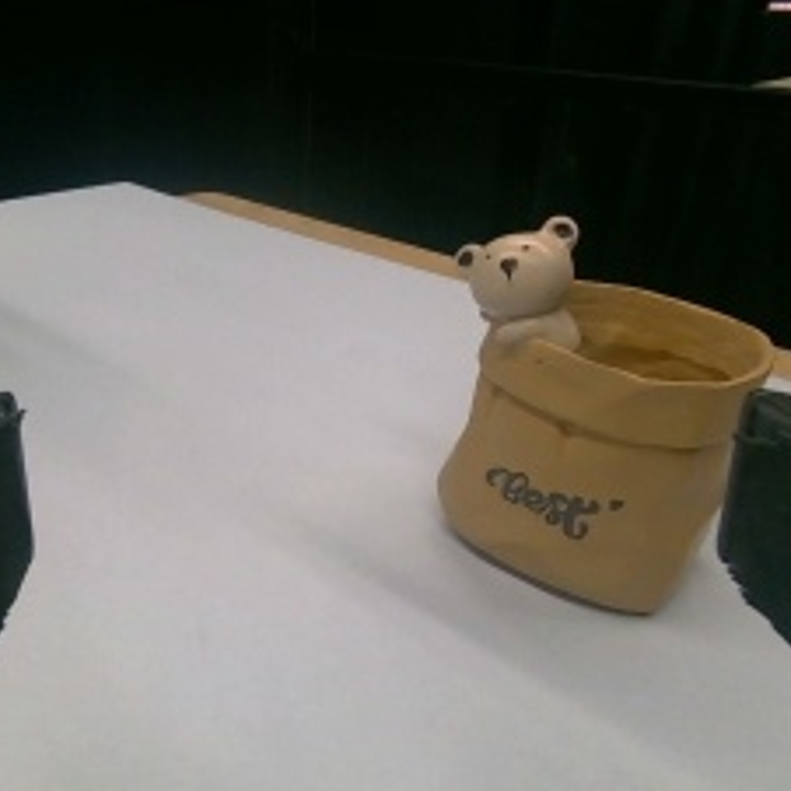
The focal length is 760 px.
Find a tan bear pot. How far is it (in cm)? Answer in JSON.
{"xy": [586, 467], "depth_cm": 20.8}
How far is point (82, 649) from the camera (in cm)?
20.7
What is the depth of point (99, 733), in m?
0.183
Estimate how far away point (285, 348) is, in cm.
39.6
